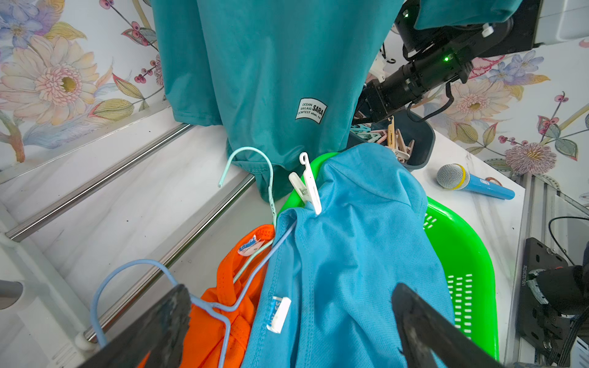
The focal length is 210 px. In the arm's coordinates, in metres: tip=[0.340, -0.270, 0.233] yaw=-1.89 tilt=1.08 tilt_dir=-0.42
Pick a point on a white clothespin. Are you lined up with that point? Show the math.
White clothespin: at (307, 192)
Where the gripper would land if it went straight down: (271, 312)
Offset right in the picture ~ 0.037 m
Offset up in the picture ~ 0.117 m
Picture right, in the arm's axes = (cos(yaw), sin(yaw)) = (cos(-1.89), sin(-1.89)) = (-0.314, -0.949)
Picture up, in the arm's axes = (-sin(yaw), cos(yaw)) = (0.949, -0.314)
Move = offset right * picture right + offset up * picture up = 0.037 * (-0.314, -0.949) + 0.117 * (0.949, -0.314) = (0.099, -0.072) m
Goal = tip + move = (0.340, -0.270) + (0.099, -0.072) = (0.439, -0.342) m
Distance to move = sqrt(0.099**2 + (-0.072)**2) = 0.122 m
Lined up (within 0.02 m)? 0.122 >= 0.02, so no
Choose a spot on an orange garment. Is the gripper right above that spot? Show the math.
Orange garment: at (203, 340)
Where the gripper would land if it went straight down: (271, 312)
Offset right in the picture ~ -0.052 m
Offset up in the picture ~ -0.017 m
Picture right, in the arm's axes = (cos(yaw), sin(yaw)) = (cos(-1.89), sin(-1.89)) = (-0.314, -0.949)
Picture up, in the arm's axes = (-sin(yaw), cos(yaw)) = (0.949, -0.314)
Move = offset right * picture right + offset up * picture up = -0.052 * (-0.314, -0.949) + (-0.017) * (0.949, -0.314) = (0.000, 0.055) m
Goal = tip + move = (0.340, -0.270) + (0.000, 0.055) = (0.340, -0.215) m
Distance to move = sqrt(0.000**2 + 0.055**2) = 0.055 m
Lined up (within 0.02 m)? 0.055 >= 0.02, so no
